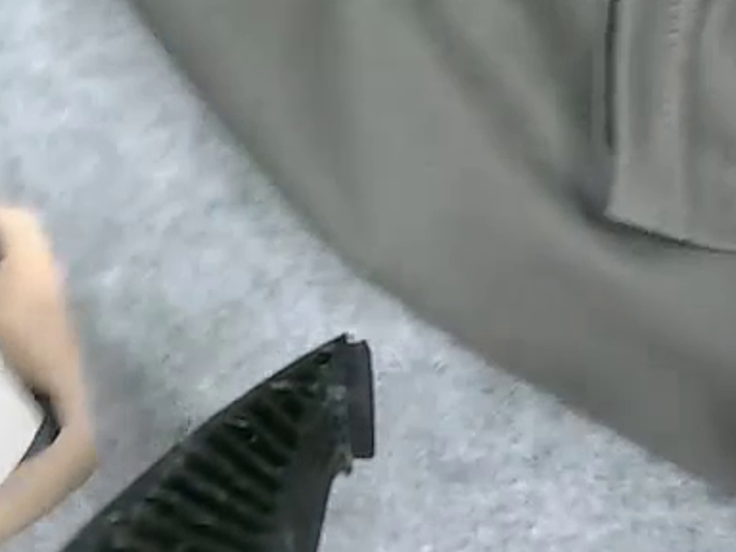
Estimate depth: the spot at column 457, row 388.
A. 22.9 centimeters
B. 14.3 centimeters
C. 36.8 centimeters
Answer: A.
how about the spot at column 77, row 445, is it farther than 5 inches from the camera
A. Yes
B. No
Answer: A.
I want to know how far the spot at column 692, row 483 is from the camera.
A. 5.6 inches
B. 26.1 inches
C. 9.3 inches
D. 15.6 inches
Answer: C.
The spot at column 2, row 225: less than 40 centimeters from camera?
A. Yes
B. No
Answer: A.
